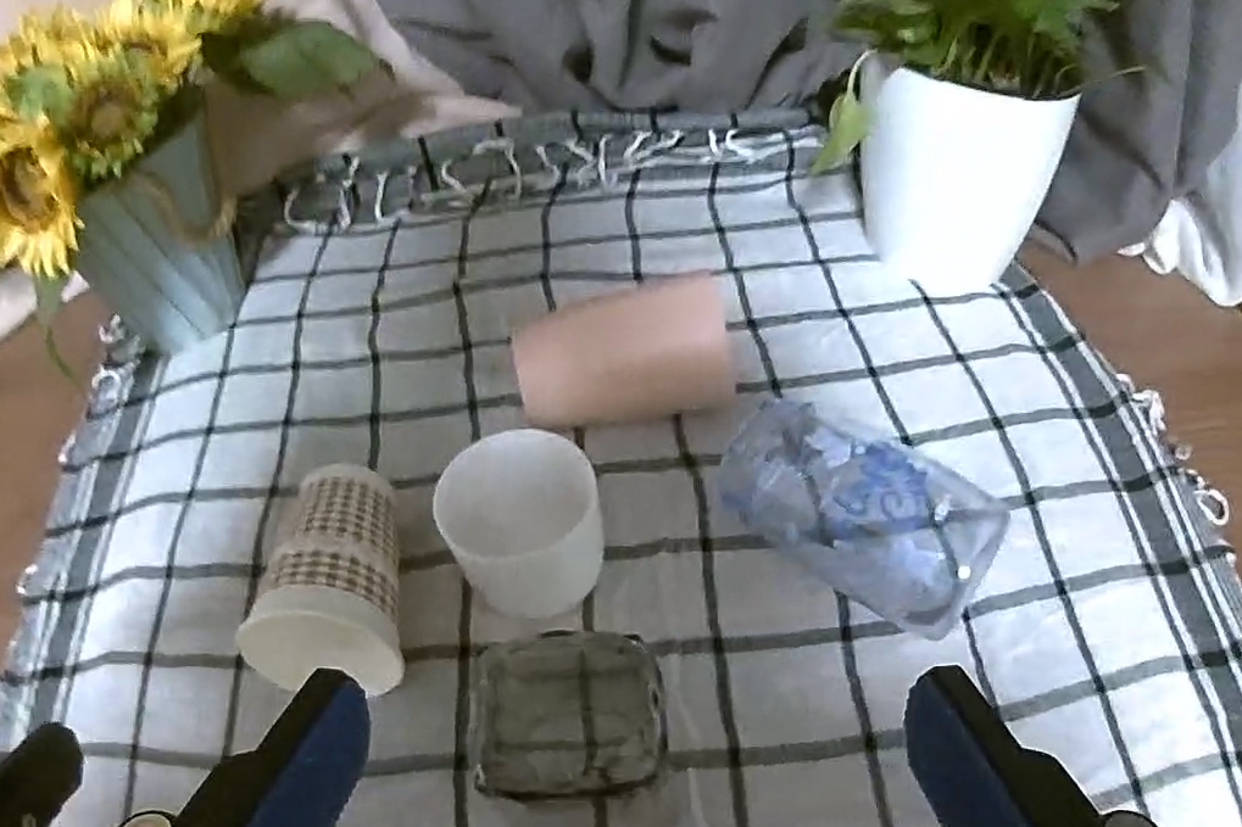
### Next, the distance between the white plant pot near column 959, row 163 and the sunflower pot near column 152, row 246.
A string stretched from the white plant pot near column 959, row 163 to the sunflower pot near column 152, row 246 would measure 50.4 cm.

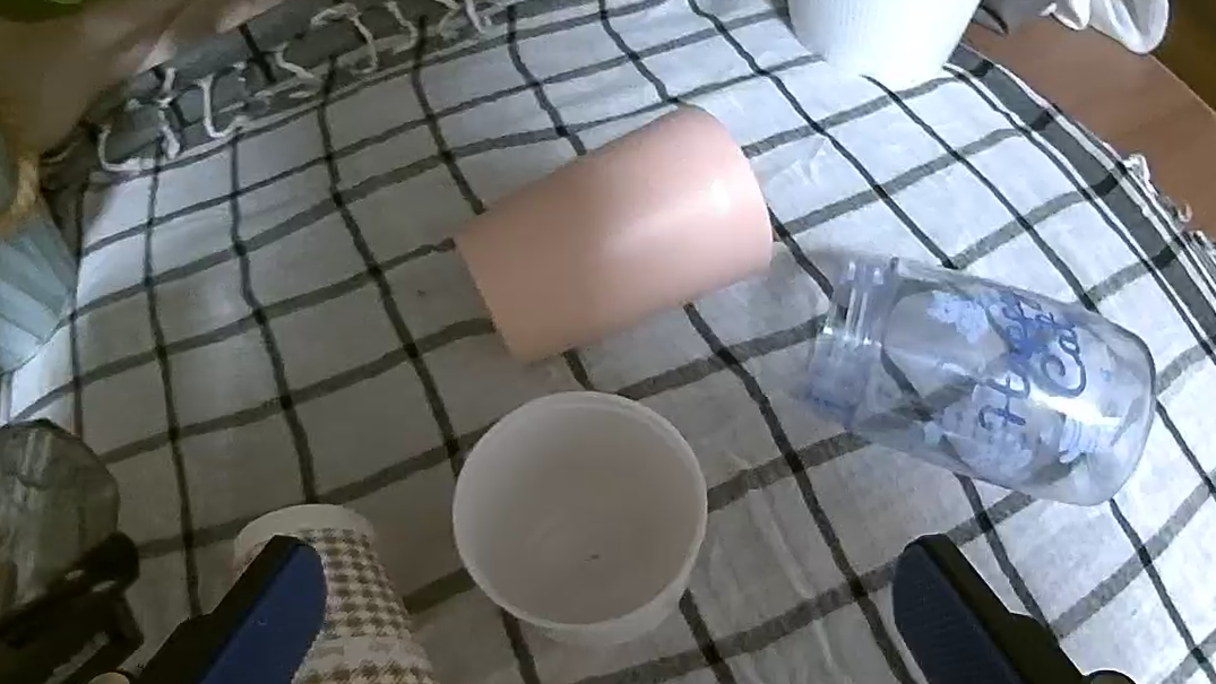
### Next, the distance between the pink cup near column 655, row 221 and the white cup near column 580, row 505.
A string stretched from the pink cup near column 655, row 221 to the white cup near column 580, row 505 would measure 10.7 cm.

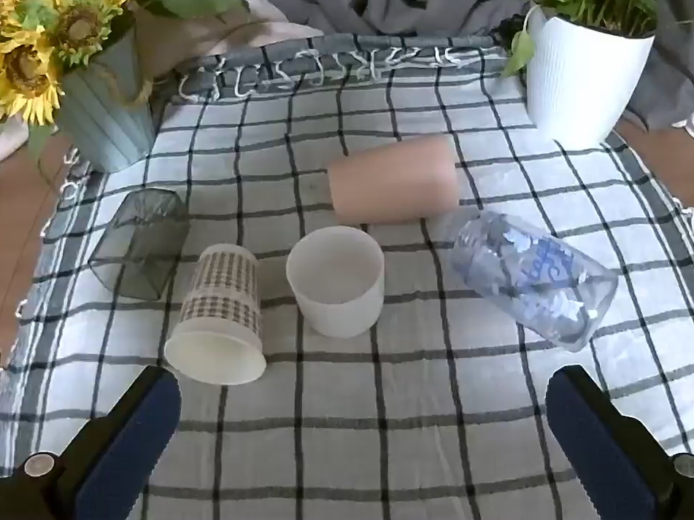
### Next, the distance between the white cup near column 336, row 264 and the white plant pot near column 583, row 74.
A string stretched from the white cup near column 336, row 264 to the white plant pot near column 583, row 74 would measure 30.8 cm.

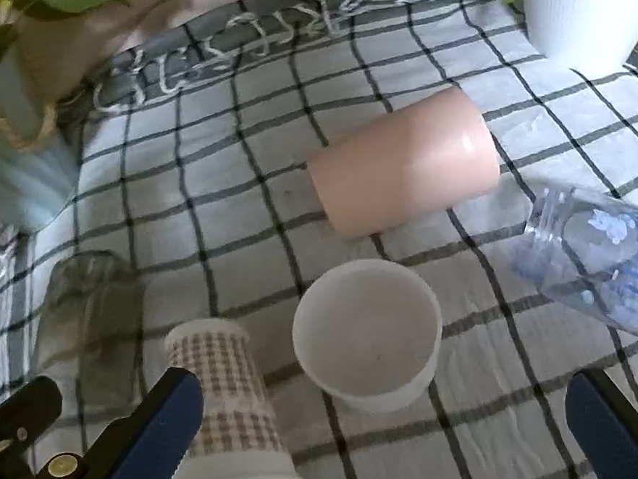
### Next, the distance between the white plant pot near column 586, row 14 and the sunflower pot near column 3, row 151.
A string stretched from the white plant pot near column 586, row 14 to the sunflower pot near column 3, row 151 would measure 49.1 cm.

